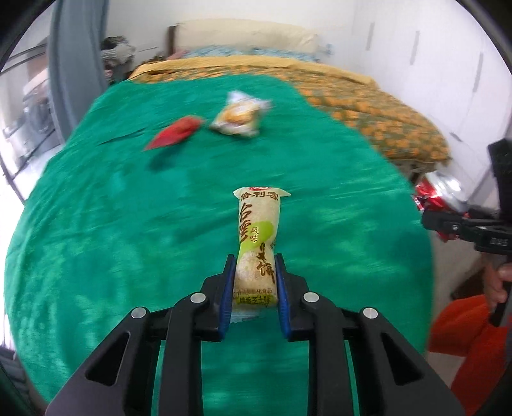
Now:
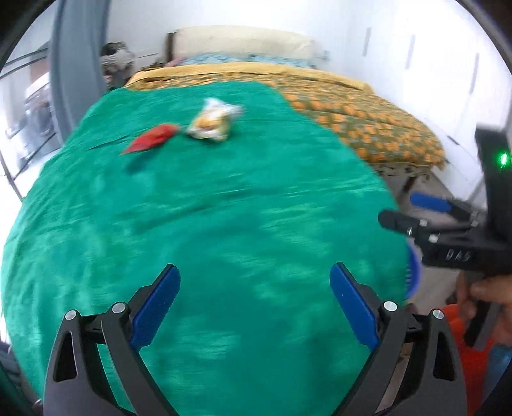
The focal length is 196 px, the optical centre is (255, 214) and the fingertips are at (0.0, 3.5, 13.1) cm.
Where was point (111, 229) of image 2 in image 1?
[145, 237]
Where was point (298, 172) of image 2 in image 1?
[337, 171]
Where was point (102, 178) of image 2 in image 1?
[122, 176]
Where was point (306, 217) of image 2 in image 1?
[354, 218]
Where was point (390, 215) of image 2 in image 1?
[433, 214]
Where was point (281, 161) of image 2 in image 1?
[319, 160]
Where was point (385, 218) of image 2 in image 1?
[427, 218]
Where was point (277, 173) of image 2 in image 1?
[319, 173]
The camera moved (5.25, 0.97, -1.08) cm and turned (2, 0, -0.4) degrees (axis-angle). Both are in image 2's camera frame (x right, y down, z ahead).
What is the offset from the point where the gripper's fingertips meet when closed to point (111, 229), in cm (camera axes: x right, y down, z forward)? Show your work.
In image 1: (145, 237)
Lens distortion: too large to triangulate
Estimated depth: about 16.5 cm
Right of the camera: about -15.1 cm
Down from the camera: about 1.5 cm
From the fingertips = (right, down, depth) - fingertips = (-15.1, 1.5, 16.5) - (0.0, 3.5, 13.1) = (-15.1, -2.0, 3.4) cm
Is that point where the fingertips would close? no
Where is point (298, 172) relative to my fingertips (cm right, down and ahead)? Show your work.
In image 1: (337, 171)
Lens distortion: too large to triangulate
Estimated depth: about 25.8 cm
Right of the camera: about 5.9 cm
Down from the camera: about -5.8 cm
From the fingertips = (right, down, depth) - fingertips = (5.9, -5.8, 25.8) - (0.0, 3.5, 13.1) = (5.9, -9.3, 12.7) cm
Is that point where the fingertips would close? no
